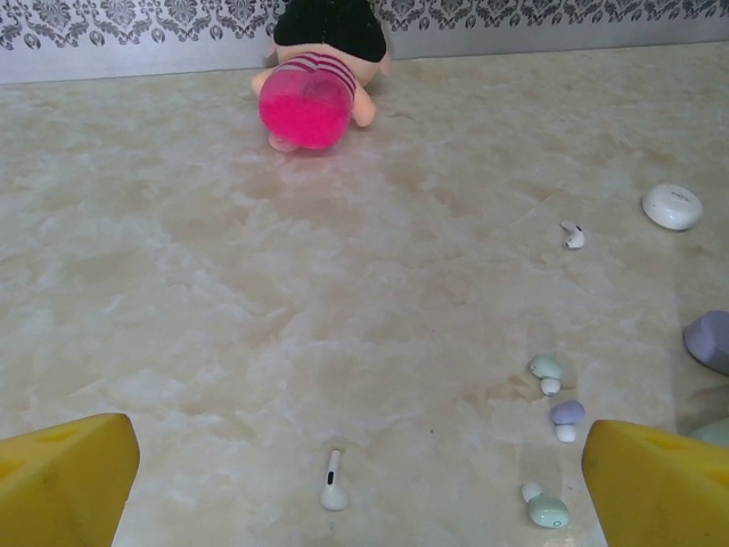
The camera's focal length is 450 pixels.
Input: How wide is the white case located at (672, 205) from the gripper's point of view?
[A] 1.4 centimeters
[B] 4.8 centimeters
[C] 8.9 centimeters
[D] 2.6 centimeters
Output: B
Input: the depth at the lavender earbud located at (566, 416)?
[A] 49.5 centimeters
[B] 85.9 centimeters
[C] 28.5 centimeters
[D] 16.4 centimeters
Output: C
Input: Of the two, the mint earbud located at (546, 367) and the white stemmed earbud located at (332, 482), which is closest to the camera?
[A] the white stemmed earbud
[B] the mint earbud
Output: A
Input: Checking: how far is the white case located at (672, 205) from my camera right now?
[A] 76.3 centimeters
[B] 20.8 centimeters
[C] 146.2 centimeters
[D] 39.9 centimeters
Output: D
Input: Please compute the straight-line distance between the white case located at (672, 205) and the white stemmed earbud located at (332, 482).
[A] 12.3 centimeters
[B] 21.6 centimeters
[C] 66.1 centimeters
[D] 37.8 centimeters
Output: D
Input: If I'm looking through this camera, how far away is the lavender case located at (712, 340)?
[A] 15.5 centimeters
[B] 31.2 centimeters
Output: B
